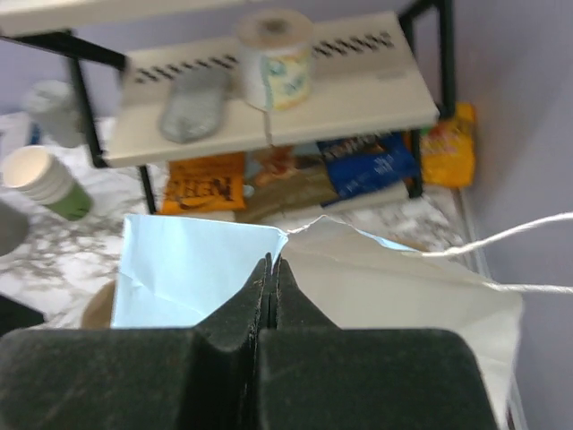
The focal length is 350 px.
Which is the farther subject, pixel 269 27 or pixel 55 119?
pixel 55 119

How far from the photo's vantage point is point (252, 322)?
8.0cm

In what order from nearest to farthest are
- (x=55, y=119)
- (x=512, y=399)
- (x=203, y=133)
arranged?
(x=203, y=133)
(x=512, y=399)
(x=55, y=119)

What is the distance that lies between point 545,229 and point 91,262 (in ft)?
2.48

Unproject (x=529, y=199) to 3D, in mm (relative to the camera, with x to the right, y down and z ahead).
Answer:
(342, -25, 494)

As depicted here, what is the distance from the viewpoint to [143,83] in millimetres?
566

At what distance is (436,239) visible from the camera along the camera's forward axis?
2.058 feet

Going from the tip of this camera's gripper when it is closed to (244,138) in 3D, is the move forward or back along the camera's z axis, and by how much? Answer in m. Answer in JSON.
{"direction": "forward", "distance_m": 0.330}

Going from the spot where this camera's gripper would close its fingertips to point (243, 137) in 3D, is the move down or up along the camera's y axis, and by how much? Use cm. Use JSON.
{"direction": "up", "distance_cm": 12.8}

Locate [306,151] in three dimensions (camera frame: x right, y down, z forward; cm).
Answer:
(3.3, -12.2, 66.4)

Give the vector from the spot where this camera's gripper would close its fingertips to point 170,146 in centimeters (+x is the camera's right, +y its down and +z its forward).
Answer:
(-15.7, -11.7, 33.5)

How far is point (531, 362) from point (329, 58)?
0.54 meters

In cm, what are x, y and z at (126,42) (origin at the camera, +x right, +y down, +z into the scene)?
(-32.9, -35.4, 70.6)

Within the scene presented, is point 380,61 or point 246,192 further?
point 246,192

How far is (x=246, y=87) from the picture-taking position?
48.5cm

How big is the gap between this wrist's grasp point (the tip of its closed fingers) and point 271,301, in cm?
5.4

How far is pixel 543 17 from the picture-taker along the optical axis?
450 mm

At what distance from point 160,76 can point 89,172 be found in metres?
0.35

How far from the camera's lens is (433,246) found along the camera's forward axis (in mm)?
621

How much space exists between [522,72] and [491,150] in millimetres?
139

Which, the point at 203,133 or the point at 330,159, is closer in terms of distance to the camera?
the point at 203,133

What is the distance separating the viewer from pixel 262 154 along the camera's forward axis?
0.69 meters

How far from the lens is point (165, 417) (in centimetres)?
3.0

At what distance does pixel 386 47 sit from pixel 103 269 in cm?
63.6

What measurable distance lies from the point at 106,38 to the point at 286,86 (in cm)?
47.2

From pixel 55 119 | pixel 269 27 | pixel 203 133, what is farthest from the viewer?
pixel 55 119

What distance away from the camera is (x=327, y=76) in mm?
526
